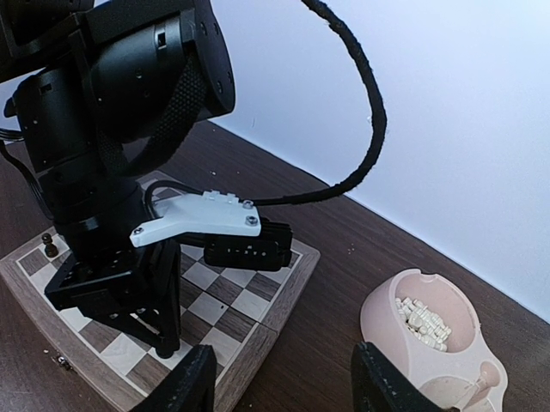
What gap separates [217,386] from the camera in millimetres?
202

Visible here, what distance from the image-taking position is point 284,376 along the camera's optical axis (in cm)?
24.7

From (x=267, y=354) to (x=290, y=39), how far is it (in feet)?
1.96

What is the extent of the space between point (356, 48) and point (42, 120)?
15.9 cm

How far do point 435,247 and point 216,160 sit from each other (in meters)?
0.47

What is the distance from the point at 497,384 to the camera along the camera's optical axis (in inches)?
8.35

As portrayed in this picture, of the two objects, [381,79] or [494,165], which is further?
[381,79]

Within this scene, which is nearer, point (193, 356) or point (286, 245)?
point (193, 356)

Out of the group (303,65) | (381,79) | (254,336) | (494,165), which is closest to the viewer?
(254,336)

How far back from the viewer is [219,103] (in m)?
0.12

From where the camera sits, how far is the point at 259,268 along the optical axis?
0.17 metres

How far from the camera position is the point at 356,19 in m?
0.48

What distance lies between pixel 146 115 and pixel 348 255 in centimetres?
37.0

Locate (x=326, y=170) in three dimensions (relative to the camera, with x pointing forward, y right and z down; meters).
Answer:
(0.621, 0.103, -0.072)

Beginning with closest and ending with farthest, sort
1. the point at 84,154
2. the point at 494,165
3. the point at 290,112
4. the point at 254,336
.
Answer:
the point at 84,154
the point at 254,336
the point at 494,165
the point at 290,112

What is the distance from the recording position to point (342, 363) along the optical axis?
27.1cm

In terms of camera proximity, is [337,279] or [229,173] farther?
[229,173]

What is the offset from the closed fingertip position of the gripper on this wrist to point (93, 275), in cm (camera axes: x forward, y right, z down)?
(3.4, -9.7, -1.7)

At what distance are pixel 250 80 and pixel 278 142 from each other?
0.565 feet

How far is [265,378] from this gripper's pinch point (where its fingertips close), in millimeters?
186

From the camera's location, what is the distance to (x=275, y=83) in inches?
24.83

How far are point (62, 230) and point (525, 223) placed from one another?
2.086 ft

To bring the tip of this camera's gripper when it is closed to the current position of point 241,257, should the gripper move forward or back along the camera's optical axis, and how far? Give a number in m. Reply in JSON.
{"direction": "forward", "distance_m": 0.076}

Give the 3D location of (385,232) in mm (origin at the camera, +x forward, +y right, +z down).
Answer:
(499, 191, 51)

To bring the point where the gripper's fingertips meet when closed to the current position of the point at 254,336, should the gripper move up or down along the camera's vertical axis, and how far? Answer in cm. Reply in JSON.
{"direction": "down", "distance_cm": 6.9}

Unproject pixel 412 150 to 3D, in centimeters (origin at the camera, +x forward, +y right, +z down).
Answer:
(50.2, 24.9, -10.0)

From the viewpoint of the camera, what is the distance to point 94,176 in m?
0.13
